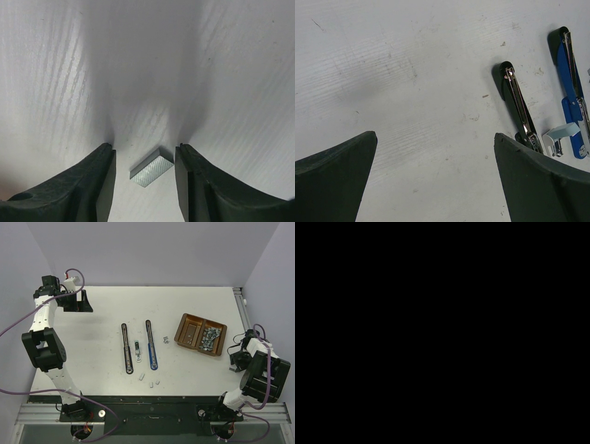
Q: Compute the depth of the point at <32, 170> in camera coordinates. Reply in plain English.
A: Roughly 15.9cm.
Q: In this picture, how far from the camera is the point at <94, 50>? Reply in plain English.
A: 11.9cm from the camera.
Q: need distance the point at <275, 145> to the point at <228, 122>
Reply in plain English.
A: Somewhere around 3.7cm.
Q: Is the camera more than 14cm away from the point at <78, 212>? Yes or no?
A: no
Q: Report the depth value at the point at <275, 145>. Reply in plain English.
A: Roughly 15.6cm from the viewpoint.
